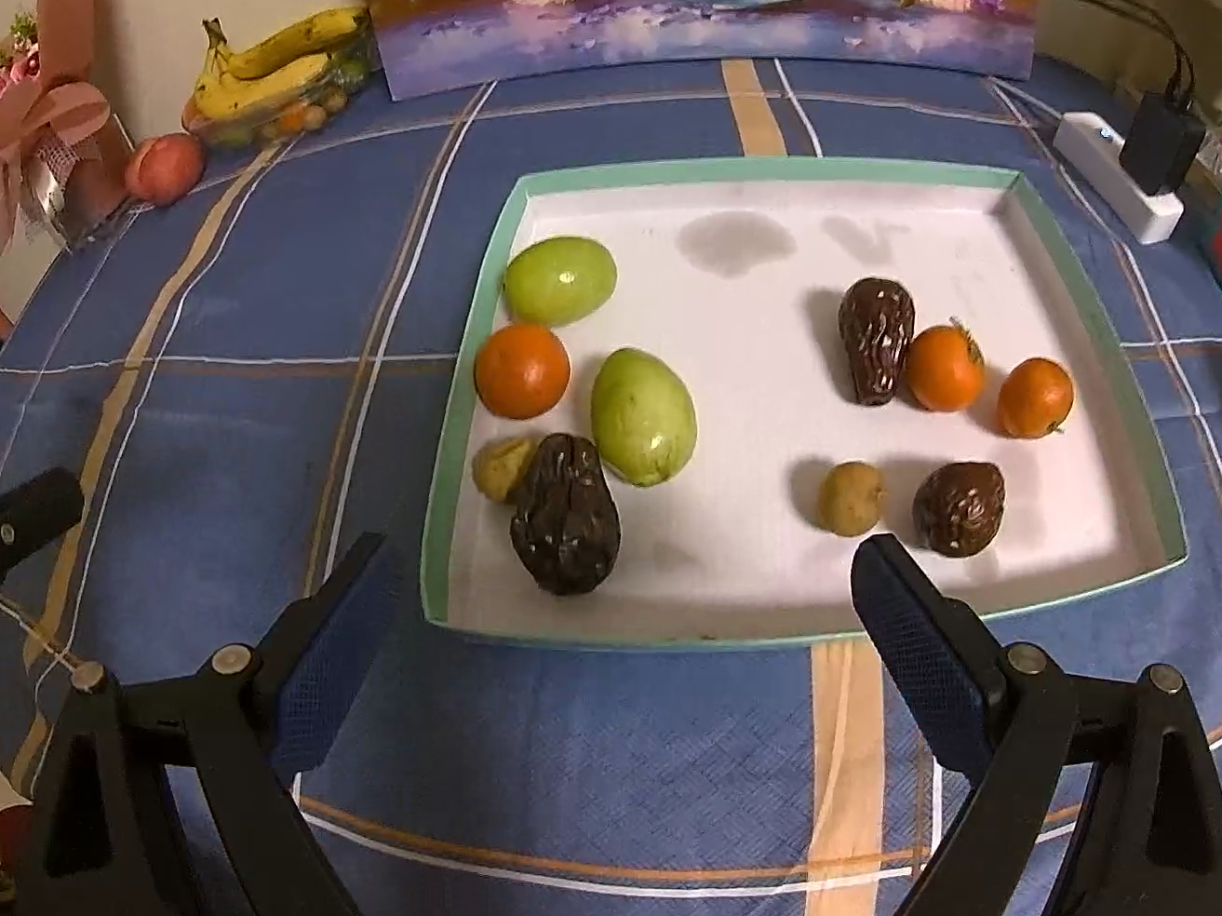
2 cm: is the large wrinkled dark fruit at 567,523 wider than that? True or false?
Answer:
true
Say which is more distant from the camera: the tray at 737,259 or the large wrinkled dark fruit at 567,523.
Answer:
the tray
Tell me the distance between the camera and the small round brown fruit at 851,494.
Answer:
18.0 cm
